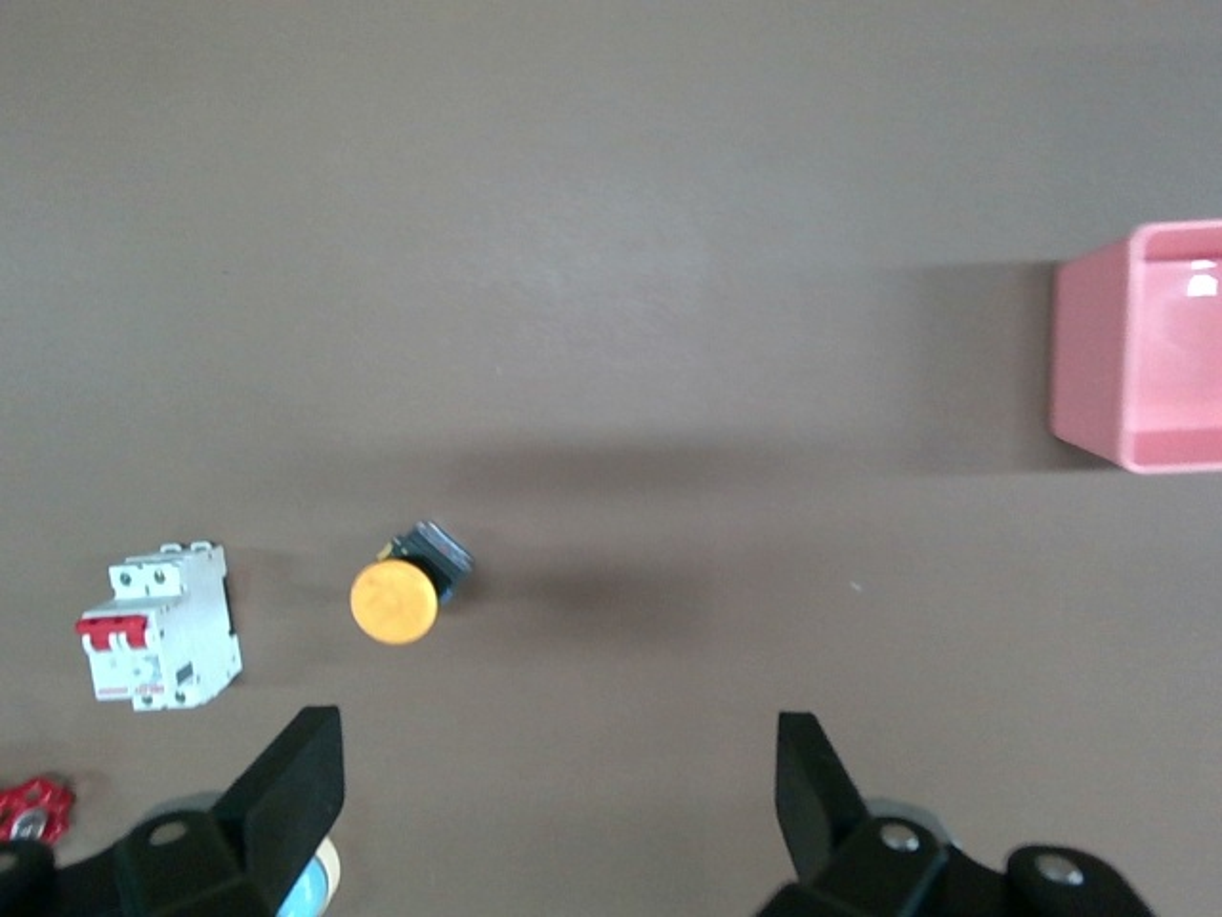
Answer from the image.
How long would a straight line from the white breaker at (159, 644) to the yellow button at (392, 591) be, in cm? It's about 12.3 cm.
